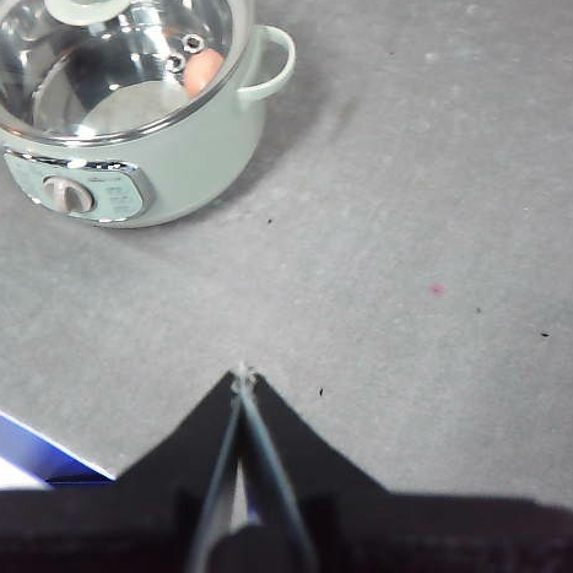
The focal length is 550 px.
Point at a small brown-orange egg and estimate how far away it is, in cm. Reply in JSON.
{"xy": [204, 64], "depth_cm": 49.8}
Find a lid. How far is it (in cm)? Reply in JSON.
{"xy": [111, 81], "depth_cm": 55.0}
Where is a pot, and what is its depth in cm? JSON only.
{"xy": [124, 112], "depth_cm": 54.7}
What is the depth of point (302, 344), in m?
0.458
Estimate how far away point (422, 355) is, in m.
0.446
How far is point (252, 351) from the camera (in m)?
0.459
